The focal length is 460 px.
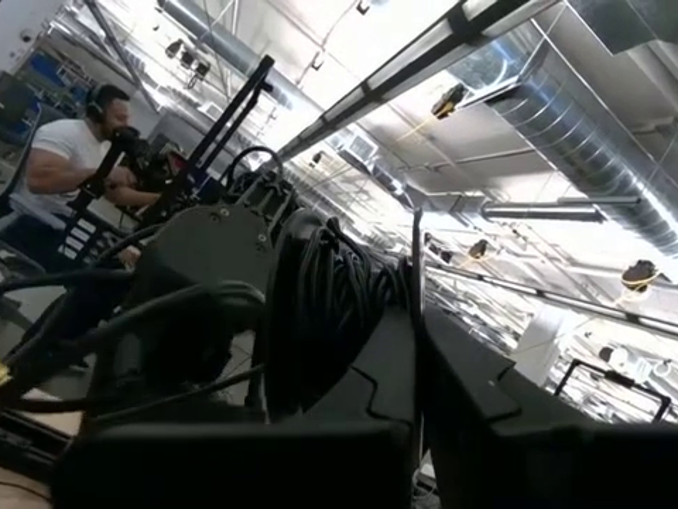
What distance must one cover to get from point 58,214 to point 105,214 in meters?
0.179

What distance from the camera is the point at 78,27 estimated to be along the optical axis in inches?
201.34

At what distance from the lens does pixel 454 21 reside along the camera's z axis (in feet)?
6.581

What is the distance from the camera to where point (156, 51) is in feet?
16.748

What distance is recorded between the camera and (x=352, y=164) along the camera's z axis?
535.9cm

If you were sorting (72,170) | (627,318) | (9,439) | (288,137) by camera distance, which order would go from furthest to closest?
(288,137) > (627,318) > (72,170) > (9,439)

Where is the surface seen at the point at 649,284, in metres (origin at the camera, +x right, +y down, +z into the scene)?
(2.588, 0.254, 3.636)

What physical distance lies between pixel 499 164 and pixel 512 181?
24.4 cm

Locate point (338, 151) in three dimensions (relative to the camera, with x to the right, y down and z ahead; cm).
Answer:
(0.0, -119.6, 534.4)

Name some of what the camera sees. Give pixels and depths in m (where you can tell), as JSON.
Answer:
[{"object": "seated person", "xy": [65, 149], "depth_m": 2.010}, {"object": "cord", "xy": [326, 306]}]

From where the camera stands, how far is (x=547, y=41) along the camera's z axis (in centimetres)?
253.1

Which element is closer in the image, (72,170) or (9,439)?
(9,439)

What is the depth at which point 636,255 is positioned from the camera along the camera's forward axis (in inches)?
146.93

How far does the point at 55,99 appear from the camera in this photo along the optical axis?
5122 mm

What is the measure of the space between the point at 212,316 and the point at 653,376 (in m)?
5.483

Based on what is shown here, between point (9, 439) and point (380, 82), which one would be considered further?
point (380, 82)

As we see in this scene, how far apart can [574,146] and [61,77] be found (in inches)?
205.48

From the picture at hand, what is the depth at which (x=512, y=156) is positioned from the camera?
4.064m
